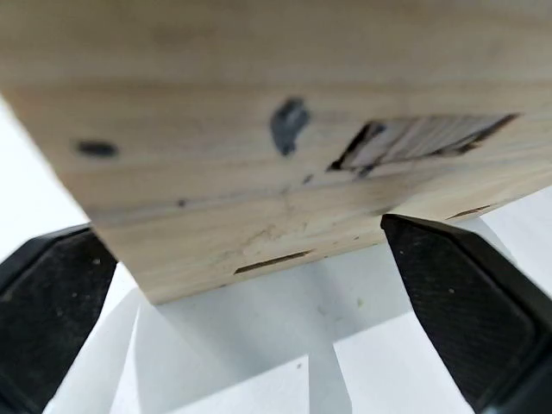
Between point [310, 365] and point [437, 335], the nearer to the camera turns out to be point [437, 335].
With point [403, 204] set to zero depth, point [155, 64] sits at -0.062 meters.
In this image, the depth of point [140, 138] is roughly 0.036 meters.
